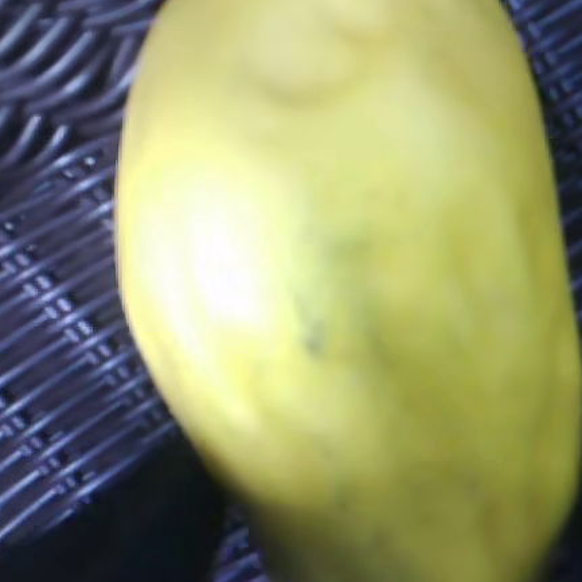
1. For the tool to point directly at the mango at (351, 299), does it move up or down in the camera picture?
Up
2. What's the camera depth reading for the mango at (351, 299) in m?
0.081 m
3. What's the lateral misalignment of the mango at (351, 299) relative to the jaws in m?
Left by 0.006 m
